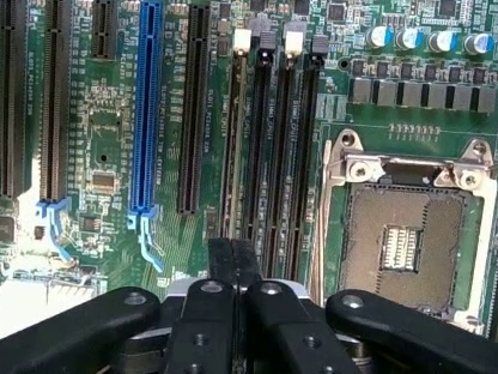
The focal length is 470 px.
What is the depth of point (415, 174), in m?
0.20
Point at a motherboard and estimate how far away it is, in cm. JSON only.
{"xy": [97, 138], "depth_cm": 21.1}
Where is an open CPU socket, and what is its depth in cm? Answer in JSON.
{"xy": [402, 233], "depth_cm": 20.6}
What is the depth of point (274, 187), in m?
0.21
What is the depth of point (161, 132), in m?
0.21
